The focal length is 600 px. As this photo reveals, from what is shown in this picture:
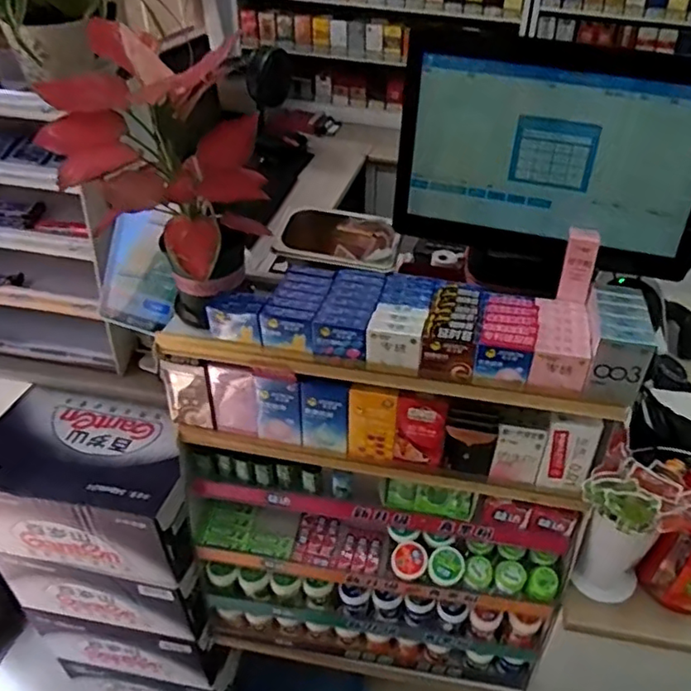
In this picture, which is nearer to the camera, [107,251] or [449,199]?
[449,199]

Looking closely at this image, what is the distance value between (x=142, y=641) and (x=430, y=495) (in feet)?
2.151

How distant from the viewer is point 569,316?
71.6cm

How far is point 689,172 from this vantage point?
2.190ft

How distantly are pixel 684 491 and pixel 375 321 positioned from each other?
436 mm

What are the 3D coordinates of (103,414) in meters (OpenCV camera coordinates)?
(-0.401, 0.117, 1.057)

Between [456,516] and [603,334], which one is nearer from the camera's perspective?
[603,334]

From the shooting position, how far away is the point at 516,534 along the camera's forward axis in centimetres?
87.6

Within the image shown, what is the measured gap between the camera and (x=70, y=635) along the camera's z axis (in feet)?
3.983

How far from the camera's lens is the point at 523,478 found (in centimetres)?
78.5

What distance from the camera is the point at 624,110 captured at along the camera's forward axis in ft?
2.196

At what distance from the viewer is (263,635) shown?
1141 mm

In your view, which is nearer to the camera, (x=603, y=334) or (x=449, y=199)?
(x=603, y=334)

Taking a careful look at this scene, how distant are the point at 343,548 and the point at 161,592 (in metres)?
0.305

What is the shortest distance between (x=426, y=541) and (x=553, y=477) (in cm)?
24.9

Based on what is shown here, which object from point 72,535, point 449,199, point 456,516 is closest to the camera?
point 449,199

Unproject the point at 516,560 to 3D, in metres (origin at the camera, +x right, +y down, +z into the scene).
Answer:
(0.274, 0.343, 0.924)

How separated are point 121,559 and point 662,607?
0.837 meters

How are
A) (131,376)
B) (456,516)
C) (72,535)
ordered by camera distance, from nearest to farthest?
(456,516) < (72,535) < (131,376)

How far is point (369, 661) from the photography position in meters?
1.107

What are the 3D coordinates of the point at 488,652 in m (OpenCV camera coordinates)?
(0.255, 0.543, 1.030)

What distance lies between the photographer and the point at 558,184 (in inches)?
28.60

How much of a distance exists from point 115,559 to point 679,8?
2.098m
